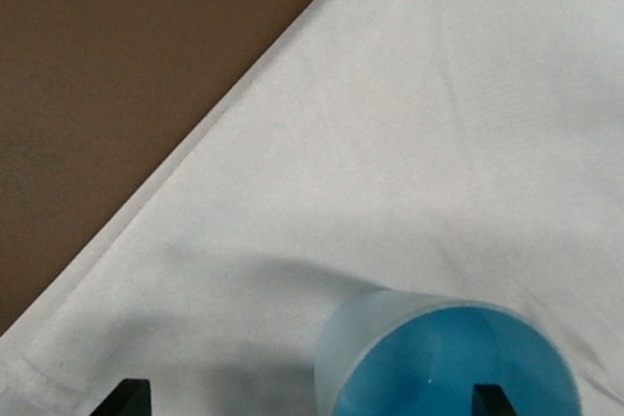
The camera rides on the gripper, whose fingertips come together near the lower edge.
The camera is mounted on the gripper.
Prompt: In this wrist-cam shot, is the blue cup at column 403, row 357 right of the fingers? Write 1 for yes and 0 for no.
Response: 1

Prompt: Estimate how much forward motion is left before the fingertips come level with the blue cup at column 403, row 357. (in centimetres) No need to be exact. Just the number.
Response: 7

